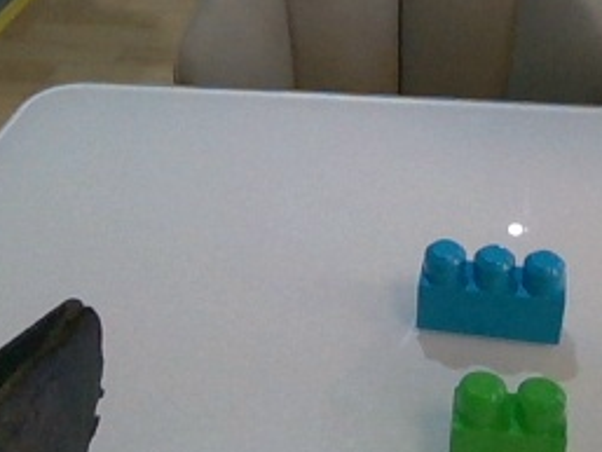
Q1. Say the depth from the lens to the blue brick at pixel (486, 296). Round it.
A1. Approx. 60 centimeters

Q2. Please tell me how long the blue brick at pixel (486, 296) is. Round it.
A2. Approx. 9 centimeters

